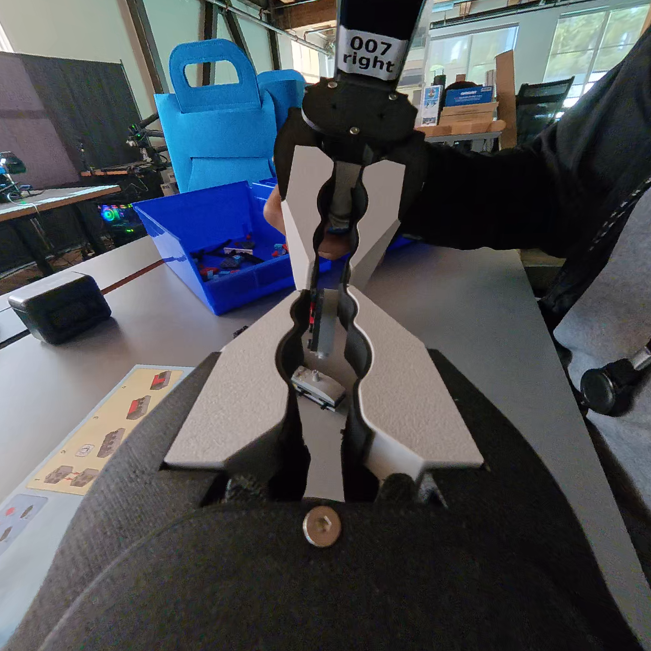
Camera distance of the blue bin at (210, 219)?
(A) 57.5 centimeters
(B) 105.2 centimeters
A
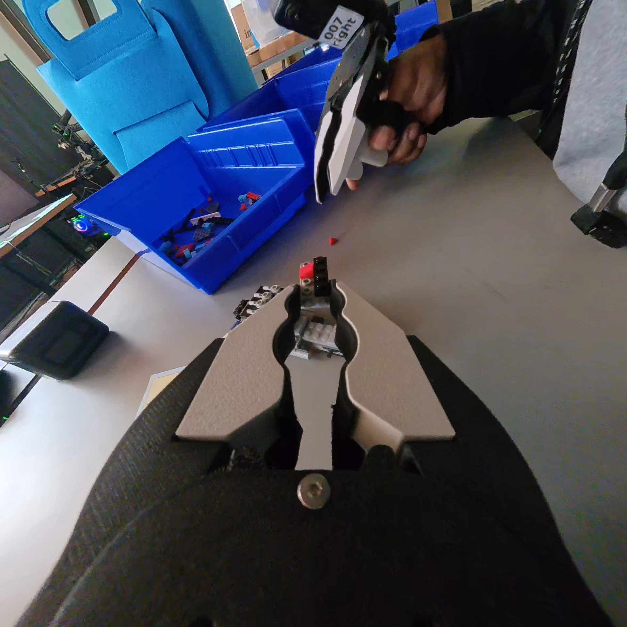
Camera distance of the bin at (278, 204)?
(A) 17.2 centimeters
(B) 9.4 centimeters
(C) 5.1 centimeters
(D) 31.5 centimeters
D
